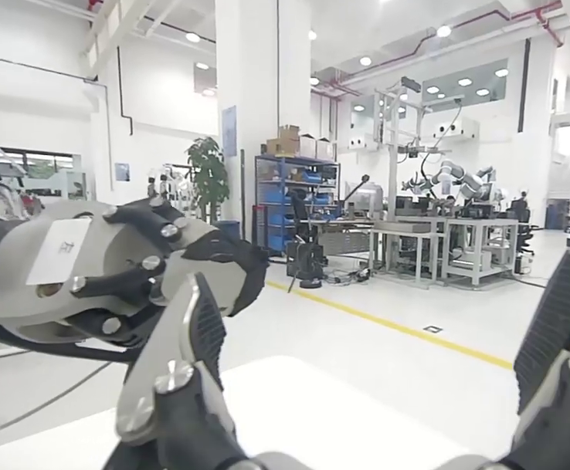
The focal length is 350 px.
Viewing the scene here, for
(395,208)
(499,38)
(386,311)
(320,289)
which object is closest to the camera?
(386,311)

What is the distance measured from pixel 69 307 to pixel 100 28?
826.1cm

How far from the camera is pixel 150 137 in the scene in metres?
7.11

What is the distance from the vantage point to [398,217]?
4255mm

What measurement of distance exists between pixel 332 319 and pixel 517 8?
5.00 meters

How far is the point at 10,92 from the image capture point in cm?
654.0

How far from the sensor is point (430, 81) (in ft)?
20.21

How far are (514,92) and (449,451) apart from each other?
6.81 meters

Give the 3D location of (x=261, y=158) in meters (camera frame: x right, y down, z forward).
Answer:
(-0.250, -1.059, 5.104)

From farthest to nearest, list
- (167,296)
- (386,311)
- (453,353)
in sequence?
1. (386,311)
2. (453,353)
3. (167,296)

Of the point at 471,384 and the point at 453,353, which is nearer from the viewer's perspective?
the point at 471,384

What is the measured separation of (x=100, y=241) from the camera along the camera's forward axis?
0.21 meters

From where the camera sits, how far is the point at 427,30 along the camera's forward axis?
18.847 feet

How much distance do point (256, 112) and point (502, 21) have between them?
4278mm

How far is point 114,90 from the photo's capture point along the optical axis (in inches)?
275.28

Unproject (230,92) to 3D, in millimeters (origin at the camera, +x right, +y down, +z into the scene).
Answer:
(-642, -1919, 5070)

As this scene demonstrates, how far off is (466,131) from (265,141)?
3.52 metres

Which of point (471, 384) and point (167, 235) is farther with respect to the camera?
point (471, 384)

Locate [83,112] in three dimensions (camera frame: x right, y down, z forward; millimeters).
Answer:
(-3242, -2070, 7096)

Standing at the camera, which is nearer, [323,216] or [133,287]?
[133,287]

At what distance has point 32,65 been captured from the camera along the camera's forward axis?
684.0 centimetres

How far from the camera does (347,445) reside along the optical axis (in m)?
0.43

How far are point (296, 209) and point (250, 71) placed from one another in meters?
1.89
